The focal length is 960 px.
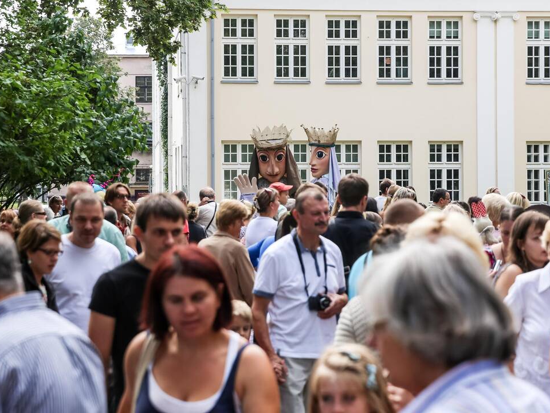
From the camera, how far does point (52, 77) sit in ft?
47.7

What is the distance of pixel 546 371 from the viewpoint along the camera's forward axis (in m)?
4.82

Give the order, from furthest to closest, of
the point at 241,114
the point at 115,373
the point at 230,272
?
the point at 241,114 > the point at 230,272 > the point at 115,373

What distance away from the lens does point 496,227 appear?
9796mm

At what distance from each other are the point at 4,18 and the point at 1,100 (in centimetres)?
255

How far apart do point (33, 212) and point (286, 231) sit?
322 centimetres

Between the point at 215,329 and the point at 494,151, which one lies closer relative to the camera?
the point at 215,329

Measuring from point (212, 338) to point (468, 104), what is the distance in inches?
1083

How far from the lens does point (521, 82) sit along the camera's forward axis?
99.0 ft

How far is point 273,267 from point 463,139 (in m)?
24.8

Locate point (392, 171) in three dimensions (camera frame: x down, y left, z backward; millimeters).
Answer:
(-1098, -3670, -30076)

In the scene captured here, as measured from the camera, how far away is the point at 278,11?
29.5 metres

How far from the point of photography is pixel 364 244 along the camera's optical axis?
7.21 metres

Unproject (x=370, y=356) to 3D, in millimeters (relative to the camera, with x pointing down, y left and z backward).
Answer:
(592, -379, -3814)

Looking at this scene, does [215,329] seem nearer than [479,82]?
Yes

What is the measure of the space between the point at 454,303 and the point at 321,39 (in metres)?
28.4

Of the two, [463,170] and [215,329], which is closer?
[215,329]

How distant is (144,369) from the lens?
11.4 ft

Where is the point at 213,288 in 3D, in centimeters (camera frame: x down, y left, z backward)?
(30, 22, -352)

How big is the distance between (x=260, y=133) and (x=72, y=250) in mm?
14371

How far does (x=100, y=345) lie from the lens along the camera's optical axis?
4727 millimetres

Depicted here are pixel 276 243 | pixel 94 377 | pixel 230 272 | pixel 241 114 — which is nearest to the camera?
pixel 94 377

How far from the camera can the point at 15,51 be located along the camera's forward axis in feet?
51.3
